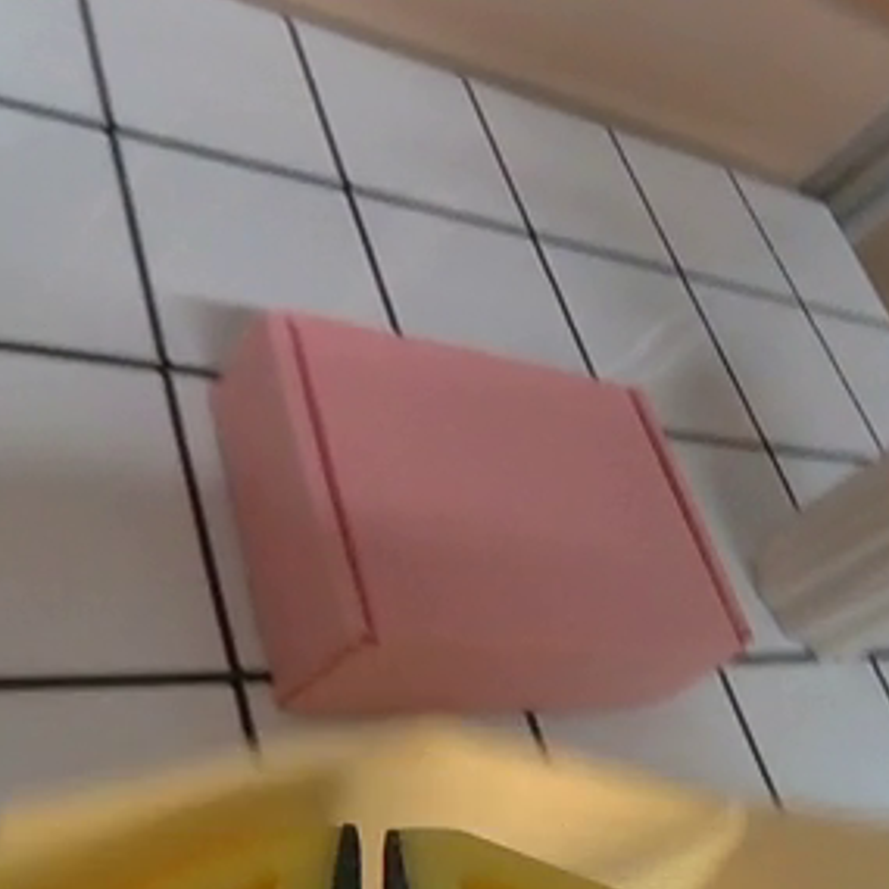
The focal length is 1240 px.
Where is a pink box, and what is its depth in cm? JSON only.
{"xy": [469, 528], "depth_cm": 34.3}
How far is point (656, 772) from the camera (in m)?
0.393
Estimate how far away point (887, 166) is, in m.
0.773
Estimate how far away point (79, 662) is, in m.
0.301
